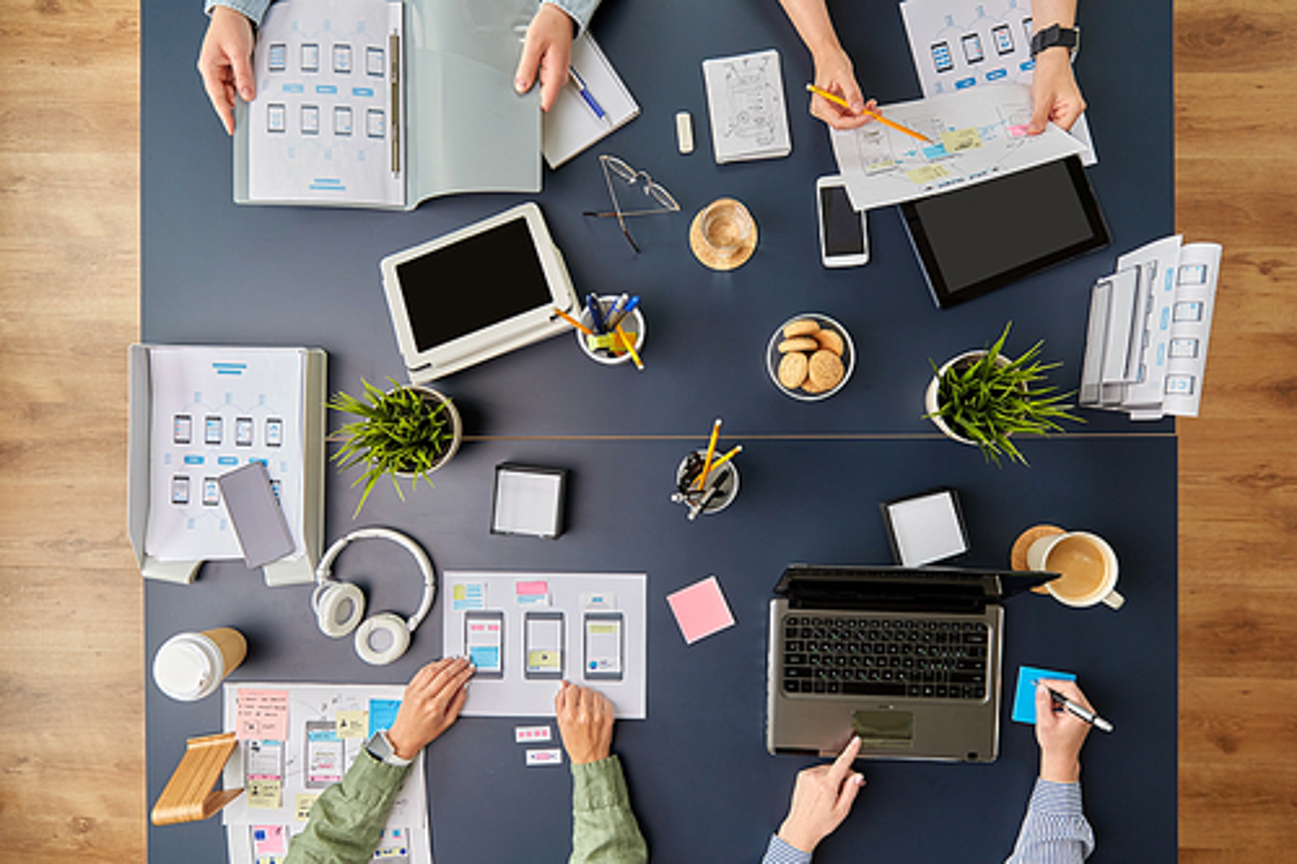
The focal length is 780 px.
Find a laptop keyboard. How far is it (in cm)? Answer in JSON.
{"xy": [883, 657], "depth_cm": 102.8}
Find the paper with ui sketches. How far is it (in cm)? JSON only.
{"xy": [950, 149], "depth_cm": 105.3}
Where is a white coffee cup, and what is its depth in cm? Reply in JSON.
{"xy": [1077, 569], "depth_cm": 103.6}
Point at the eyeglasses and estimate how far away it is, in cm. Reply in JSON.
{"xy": [631, 182], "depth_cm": 108.7}
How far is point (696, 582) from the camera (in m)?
1.08
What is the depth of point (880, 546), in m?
1.07
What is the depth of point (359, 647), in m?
1.07
